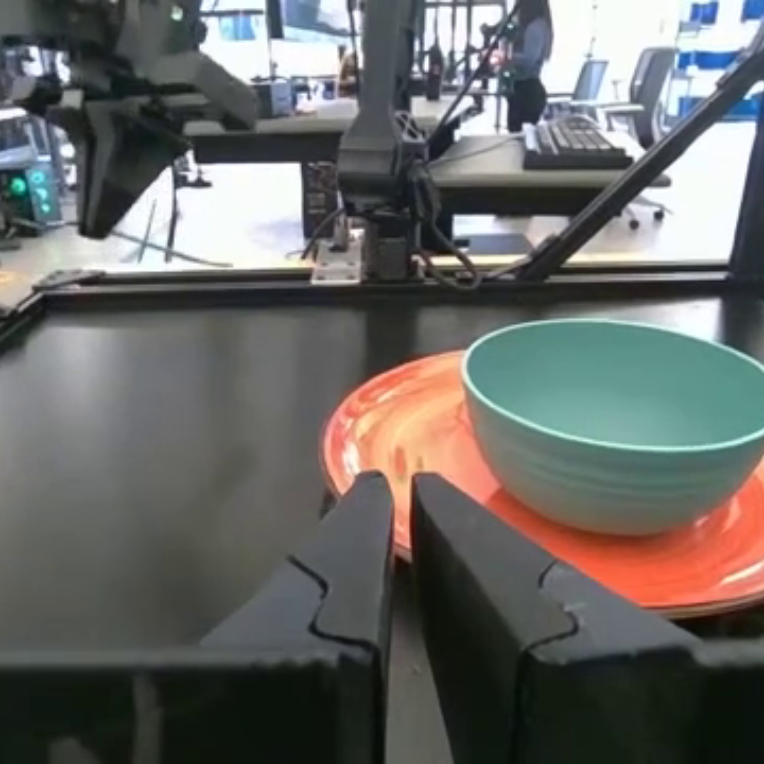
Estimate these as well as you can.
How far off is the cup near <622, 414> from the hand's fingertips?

12.5 inches

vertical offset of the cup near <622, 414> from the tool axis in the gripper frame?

down by 3.6 inches

